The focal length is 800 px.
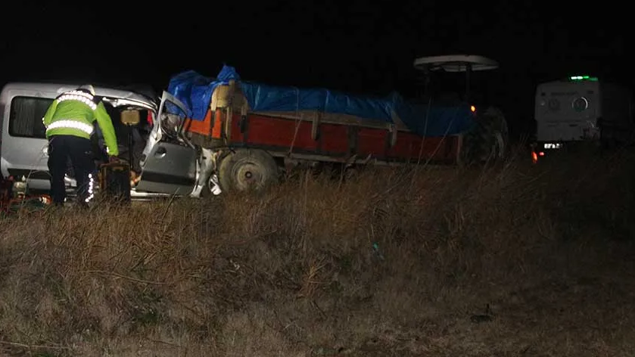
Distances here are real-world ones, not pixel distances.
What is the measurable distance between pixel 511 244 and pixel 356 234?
5.89 feet

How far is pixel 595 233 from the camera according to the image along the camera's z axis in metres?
9.58

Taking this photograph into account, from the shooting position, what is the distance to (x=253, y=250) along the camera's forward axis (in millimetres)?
6428

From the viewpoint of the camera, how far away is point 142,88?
13059mm

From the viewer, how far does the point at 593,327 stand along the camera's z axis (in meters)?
5.79

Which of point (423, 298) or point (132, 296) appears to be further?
point (423, 298)

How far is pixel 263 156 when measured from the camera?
1017 centimetres

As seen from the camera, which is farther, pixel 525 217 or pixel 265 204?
pixel 525 217

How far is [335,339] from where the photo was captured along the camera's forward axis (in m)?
5.42

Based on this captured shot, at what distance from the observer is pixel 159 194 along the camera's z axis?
369 inches

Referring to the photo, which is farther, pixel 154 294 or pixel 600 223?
pixel 600 223

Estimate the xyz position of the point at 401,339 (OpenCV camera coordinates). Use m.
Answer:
(0.58, 1.11, 5.56)

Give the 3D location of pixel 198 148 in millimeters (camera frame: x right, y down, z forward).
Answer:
(-1466, -369, 9809)

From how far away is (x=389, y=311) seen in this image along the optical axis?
605 cm

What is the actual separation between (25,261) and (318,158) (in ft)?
19.3

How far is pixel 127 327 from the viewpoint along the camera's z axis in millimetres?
5081

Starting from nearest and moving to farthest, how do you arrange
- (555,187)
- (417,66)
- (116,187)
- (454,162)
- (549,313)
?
(549,313)
(116,187)
(555,187)
(454,162)
(417,66)

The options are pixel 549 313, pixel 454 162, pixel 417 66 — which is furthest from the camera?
pixel 417 66

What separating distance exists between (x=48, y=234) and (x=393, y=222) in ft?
10.8

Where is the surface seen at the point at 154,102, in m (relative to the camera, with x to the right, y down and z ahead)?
(-2.01, -0.94, 9.78)

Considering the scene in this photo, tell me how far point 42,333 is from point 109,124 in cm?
296

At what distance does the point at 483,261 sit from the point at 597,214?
3.46 meters

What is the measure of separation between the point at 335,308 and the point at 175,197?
71.2 inches
